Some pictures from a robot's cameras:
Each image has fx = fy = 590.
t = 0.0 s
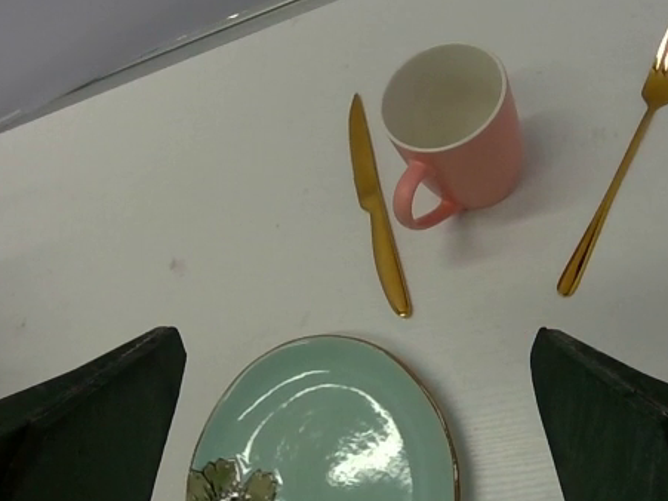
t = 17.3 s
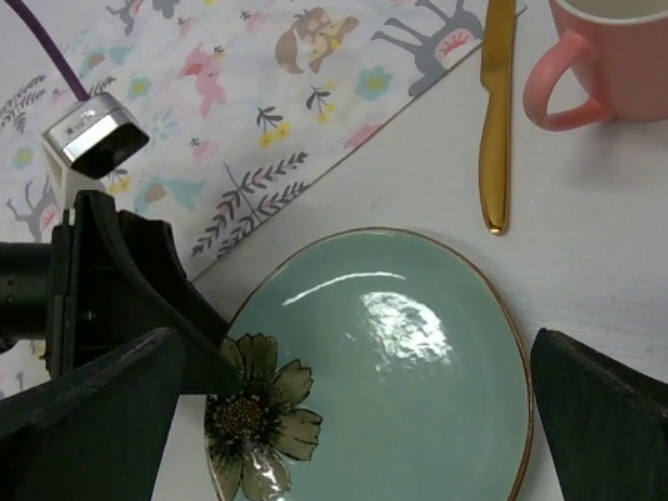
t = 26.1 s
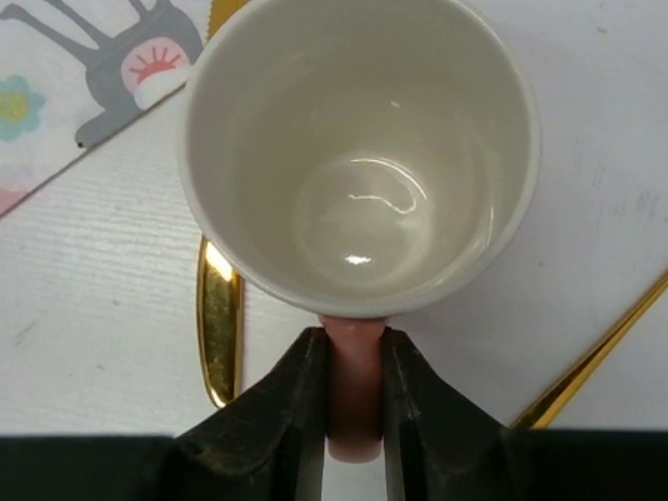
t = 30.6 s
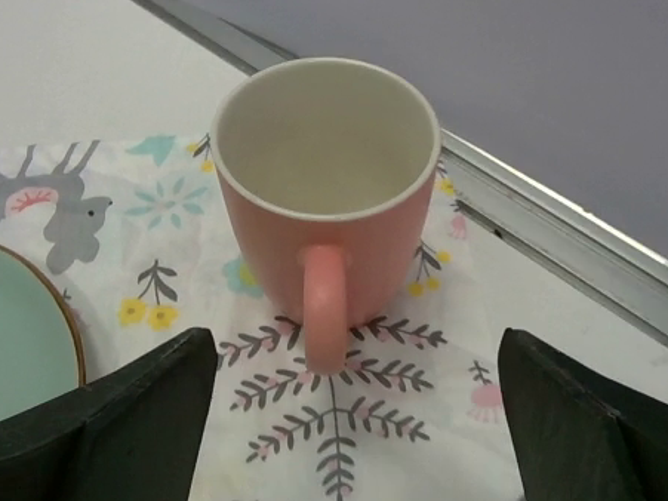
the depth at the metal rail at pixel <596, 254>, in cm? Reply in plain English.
The estimated depth of the metal rail at pixel <596, 254> from the camera is 30.5 centimeters.
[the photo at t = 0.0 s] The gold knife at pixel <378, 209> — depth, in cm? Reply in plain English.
As far as I can tell, the gold knife at pixel <378, 209> is 46.2 centimeters from the camera.
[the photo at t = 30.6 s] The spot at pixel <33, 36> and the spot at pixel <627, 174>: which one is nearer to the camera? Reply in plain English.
For the spot at pixel <33, 36> versus the spot at pixel <627, 174>, closer to the camera is the spot at pixel <627, 174>.
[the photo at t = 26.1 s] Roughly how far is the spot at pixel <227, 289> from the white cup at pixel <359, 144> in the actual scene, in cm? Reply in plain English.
The white cup at pixel <359, 144> lies at a distance from the spot at pixel <227, 289> of about 8.6 centimeters.
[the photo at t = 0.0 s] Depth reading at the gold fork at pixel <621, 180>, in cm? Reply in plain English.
The camera depth at the gold fork at pixel <621, 180> is 38.7 centimeters.
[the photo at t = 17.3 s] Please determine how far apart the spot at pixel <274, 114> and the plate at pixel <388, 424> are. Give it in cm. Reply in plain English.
The estimated distance from the plate at pixel <388, 424> to the spot at pixel <274, 114> is 24.3 centimeters.
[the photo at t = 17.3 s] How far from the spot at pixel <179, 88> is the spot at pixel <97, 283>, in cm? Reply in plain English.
Measured point to point, the spot at pixel <97, 283> and the spot at pixel <179, 88> are 26.0 centimeters apart.
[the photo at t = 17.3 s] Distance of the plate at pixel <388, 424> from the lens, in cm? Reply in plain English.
Along the camera's viewing axis, the plate at pixel <388, 424> is 32.4 centimeters out.
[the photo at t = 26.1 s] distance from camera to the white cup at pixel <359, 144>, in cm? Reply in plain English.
From where the picture was taken, the white cup at pixel <359, 144> is about 17.5 centimeters away.
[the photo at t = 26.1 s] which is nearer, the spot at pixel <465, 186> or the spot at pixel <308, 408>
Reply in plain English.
Between the spot at pixel <465, 186> and the spot at pixel <308, 408>, the one that comes first in depth is the spot at pixel <308, 408>.
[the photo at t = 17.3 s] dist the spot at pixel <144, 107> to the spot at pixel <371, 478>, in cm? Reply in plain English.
Between the spot at pixel <144, 107> and the spot at pixel <371, 478>, the distance is 37.1 centimeters.
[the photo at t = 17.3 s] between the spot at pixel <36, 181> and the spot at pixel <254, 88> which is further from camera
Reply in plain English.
Of the spot at pixel <36, 181> and the spot at pixel <254, 88>, the camera is farther from the spot at pixel <36, 181>.
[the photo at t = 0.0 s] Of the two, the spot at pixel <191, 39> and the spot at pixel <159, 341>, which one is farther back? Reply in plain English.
Seen from the camera, of the spot at pixel <191, 39> and the spot at pixel <159, 341> the further one is the spot at pixel <191, 39>.
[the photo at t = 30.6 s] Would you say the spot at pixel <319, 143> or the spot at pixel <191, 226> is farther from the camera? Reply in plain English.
Depth comparison of the spot at pixel <319, 143> and the spot at pixel <191, 226>: the farther is the spot at pixel <191, 226>.
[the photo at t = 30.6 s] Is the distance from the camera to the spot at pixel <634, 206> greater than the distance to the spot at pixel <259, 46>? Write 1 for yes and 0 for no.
0
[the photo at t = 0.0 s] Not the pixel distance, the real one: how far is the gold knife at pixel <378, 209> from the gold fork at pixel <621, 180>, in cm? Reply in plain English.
Measured point to point, the gold knife at pixel <378, 209> and the gold fork at pixel <621, 180> are 17.6 centimeters apart.
